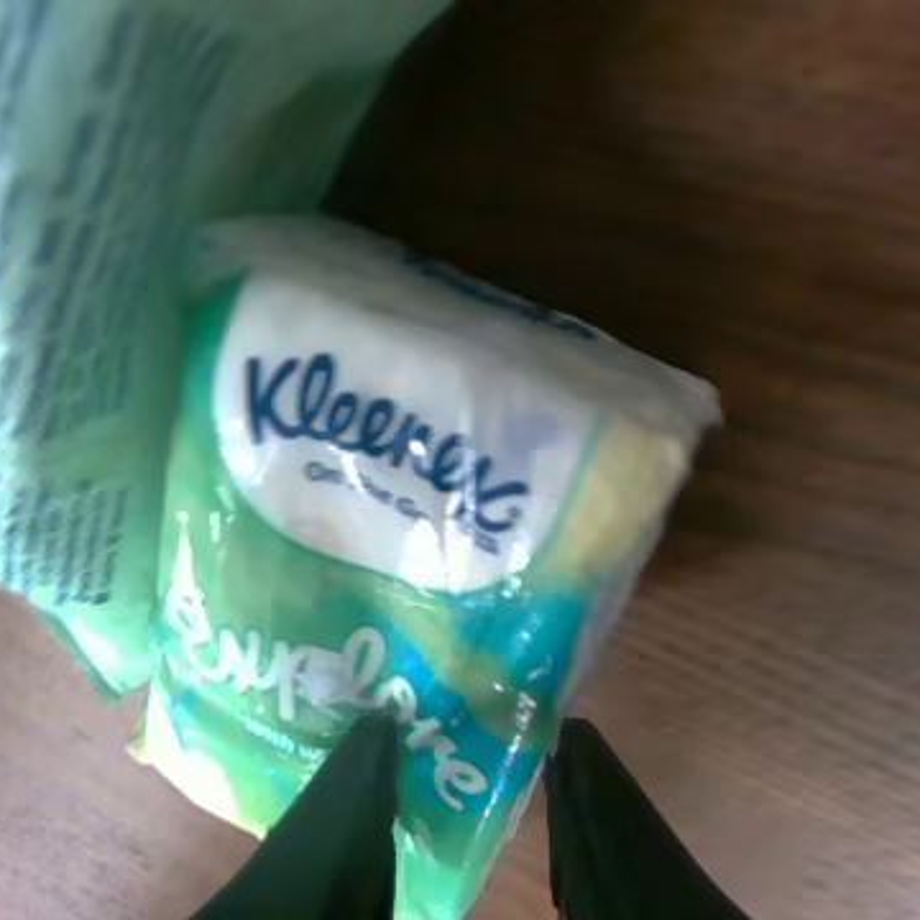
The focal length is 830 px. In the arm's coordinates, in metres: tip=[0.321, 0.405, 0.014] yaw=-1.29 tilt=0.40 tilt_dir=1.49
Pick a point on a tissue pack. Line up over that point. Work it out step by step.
Tissue pack: at (422, 512)
Spot straight below the gripper: (466, 761)
Offset right in the image ≈ 0.000 m
Offset up in the image ≈ 0.034 m
Image right, in the arm's axes = (cos(yaw), sin(yaw)) = (cos(-1.29), sin(-1.29)) = (0.277, -0.961)
Image up, in the arm's axes = (-sin(yaw), cos(yaw)) = (0.961, 0.277)
Move = offset right × image right + offset up × image up = 0.000 × (0.277, -0.961) + 0.034 × (0.961, 0.277) = (0.033, 0.009) m
New position = tip + move = (0.321, 0.405) + (0.033, 0.009) = (0.354, 0.414) m
Length of the move = √(0.033² + 0.009²) = 0.034 m
Lined up to begin with (within 0.02 m)? 0.034 ≥ 0.02, so no
